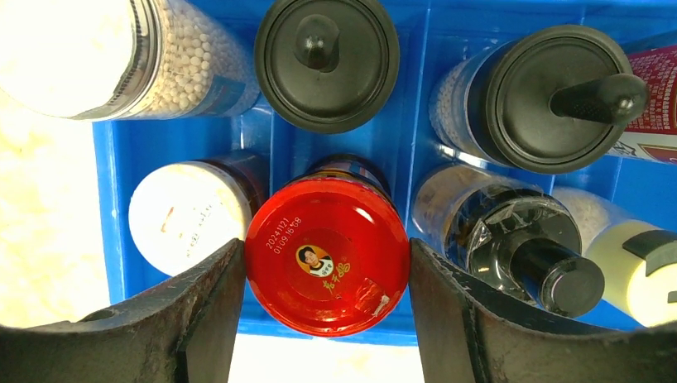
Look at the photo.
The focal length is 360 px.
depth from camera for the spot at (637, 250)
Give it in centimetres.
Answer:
16.9 centimetres
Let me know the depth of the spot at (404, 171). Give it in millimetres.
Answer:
246 millimetres
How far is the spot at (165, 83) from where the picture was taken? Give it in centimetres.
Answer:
14.0 centimetres
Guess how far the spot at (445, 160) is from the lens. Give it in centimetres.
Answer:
26.7 centimetres
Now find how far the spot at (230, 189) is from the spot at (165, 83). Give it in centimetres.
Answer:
5.7 centimetres
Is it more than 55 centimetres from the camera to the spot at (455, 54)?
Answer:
no
